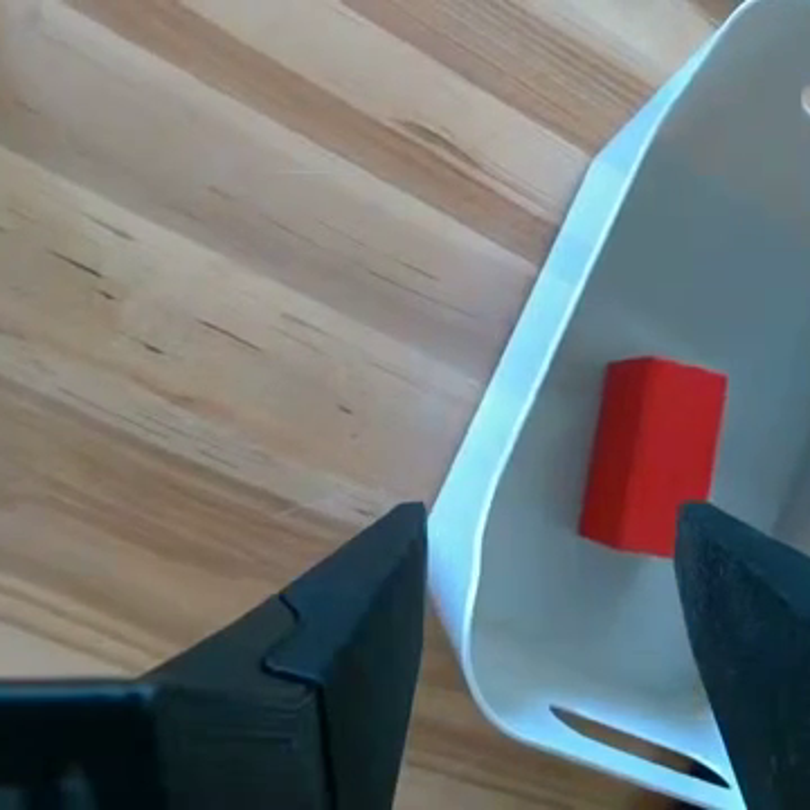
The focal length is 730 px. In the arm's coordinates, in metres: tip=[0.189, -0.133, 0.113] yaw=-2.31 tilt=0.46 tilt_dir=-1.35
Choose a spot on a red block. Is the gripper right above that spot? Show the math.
Red block: pixel (664, 397)
Going straight down, the gripper lands at: (413, 468)
Error right in the image ~ 0.075 m
Error up in the image ~ 0.023 m
Image right, in the arm's axes = (cos(yaw), sin(yaw)) = (cos(-2.31), sin(-2.31)) = (-0.674, -0.739)
Image up, in the arm's axes = (-sin(yaw), cos(yaw)) = (0.739, -0.674)
Move = error right * image right + error up * image up = 0.075 * (-0.674, -0.739) + 0.023 * (0.739, -0.674) = (-0.034, -0.071) m
Target = tip + move = (0.189, -0.133) + (-0.034, -0.071) = (0.155, -0.204) m
Length of the move = sqrt((-0.034)**2 + (-0.071)**2) = 0.079 m
Lined up (within 0.02 m)? 0.079 >= 0.02, so no
